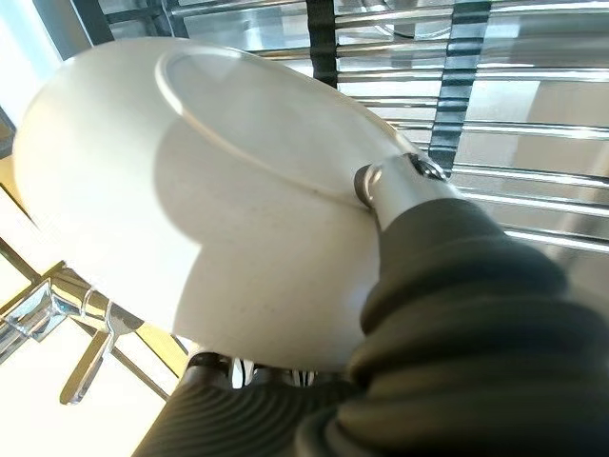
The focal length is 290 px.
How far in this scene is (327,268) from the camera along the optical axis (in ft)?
0.28

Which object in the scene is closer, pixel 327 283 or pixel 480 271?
pixel 480 271

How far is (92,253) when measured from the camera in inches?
3.14

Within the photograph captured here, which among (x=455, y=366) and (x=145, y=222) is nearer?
(x=455, y=366)

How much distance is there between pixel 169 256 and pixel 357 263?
0.05m

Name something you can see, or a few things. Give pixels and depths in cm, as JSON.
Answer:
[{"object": "white plate", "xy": [190, 190], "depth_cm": 8.1}]

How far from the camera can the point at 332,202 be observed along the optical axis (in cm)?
9.1

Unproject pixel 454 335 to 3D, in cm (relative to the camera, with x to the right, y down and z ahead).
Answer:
(2.4, 1.6, 4.5)

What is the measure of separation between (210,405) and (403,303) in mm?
49

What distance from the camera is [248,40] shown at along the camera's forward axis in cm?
24.5

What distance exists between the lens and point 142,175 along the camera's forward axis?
80 mm

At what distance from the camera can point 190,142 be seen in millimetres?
86

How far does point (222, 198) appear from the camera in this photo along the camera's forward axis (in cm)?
8.2

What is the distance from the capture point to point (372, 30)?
0.21 m

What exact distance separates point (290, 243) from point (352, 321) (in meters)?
0.03

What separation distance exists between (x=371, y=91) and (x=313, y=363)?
22.2 cm

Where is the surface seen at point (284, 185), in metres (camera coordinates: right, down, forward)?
(-0.004, -0.015, 0.088)
